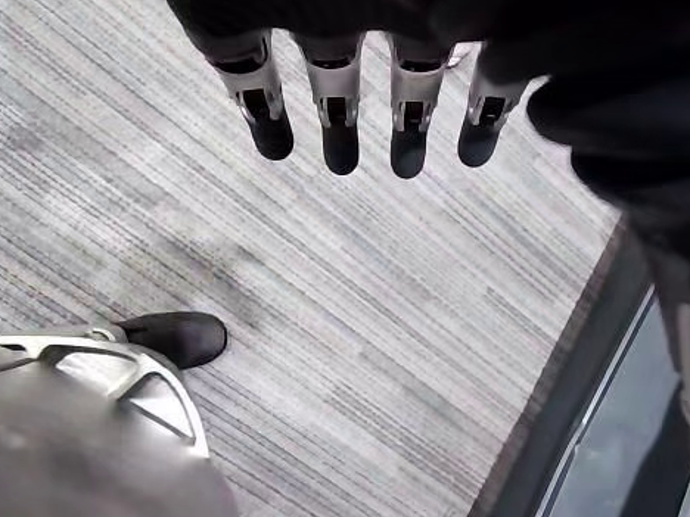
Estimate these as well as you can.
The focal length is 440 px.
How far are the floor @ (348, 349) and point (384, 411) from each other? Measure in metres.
About 0.096 metres
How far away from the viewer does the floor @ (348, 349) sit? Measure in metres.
About 0.600 metres
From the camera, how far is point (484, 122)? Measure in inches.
About 5.8 inches
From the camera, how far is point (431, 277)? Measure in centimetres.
About 63.8 centimetres
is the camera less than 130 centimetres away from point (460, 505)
Yep
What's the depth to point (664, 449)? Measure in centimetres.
About 53.6 centimetres
